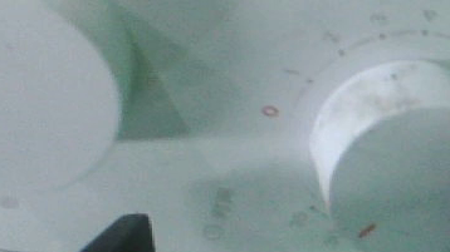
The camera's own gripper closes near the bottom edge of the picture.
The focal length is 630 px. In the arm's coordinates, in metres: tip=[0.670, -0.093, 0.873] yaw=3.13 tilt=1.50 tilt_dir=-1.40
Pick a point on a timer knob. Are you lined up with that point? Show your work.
Timer knob: at (410, 161)
Going straight down, the gripper lands at: (310, 249)
Offset right in the picture ≈ 0.025 m
Offset up in the picture ≈ 0.003 m
Picture right, in the arm's axes = (cos(yaw), sin(yaw)) = (cos(3.13), sin(3.13)) = (-1.000, 0.012)
Picture up, in the arm's axes = (-sin(yaw), cos(yaw)) = (-0.012, -1.000)
Move = offset right · picture right + offset up · picture up = 0.025 · (-1.000, 0.012) + 0.003 · (-0.012, -1.000) = (-0.025, -0.003) m
Target = tip + move = (0.670, -0.093) + (-0.025, -0.003) = (0.645, -0.096) m
Distance to move = √((-0.025)² + (-0.003)²) = 0.025 m
Lined up (within 0.02 m)? 0.025 ≥ 0.02, so no
